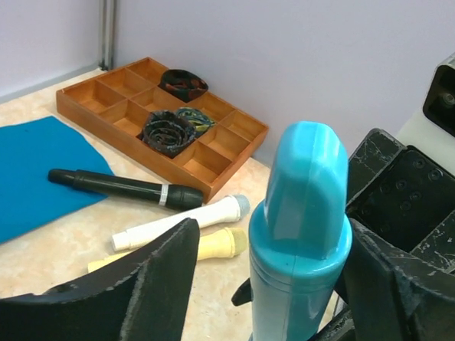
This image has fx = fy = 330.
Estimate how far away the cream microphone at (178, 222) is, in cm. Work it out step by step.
True size ~ 22.7 cm
Endpoints: (112, 240), (249, 203)
Size in pixels = sqrt((249 - 112)**2 + (240 - 203)**2) = 142 px
Distance from the camera = focal length * true size / size in pixels = 330 * 22.7 / 142 = 52.8 cm
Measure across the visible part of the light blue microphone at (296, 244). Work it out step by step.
True size ~ 3.0 cm
Endpoints: (250, 243), (350, 246)
Size in pixels = sqrt((350 - 250)**2 + (246 - 243)**2) = 100 px
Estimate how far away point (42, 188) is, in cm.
48.9
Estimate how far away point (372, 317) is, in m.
0.103
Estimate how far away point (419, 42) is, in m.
0.582
